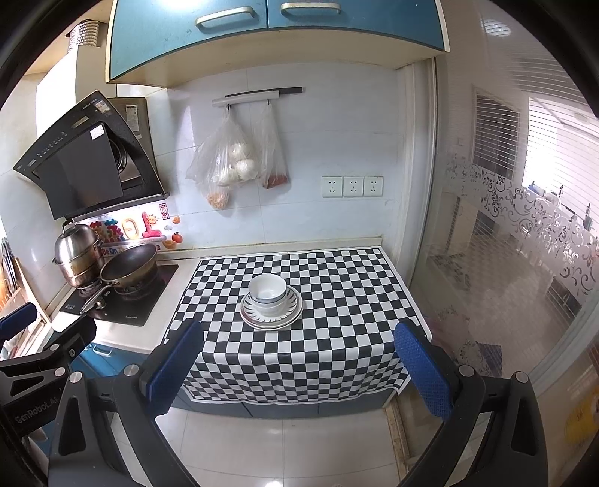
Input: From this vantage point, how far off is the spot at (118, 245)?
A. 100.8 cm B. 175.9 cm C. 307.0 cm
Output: A.
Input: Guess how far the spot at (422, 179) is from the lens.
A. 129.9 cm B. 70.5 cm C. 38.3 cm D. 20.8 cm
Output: B.
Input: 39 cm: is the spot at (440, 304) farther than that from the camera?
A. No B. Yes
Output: B.
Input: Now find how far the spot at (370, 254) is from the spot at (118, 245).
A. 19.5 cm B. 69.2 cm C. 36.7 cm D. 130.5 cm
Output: D.
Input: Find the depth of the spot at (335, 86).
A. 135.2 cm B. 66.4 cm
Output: B.
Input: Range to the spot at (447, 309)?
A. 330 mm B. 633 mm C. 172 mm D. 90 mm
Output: B.
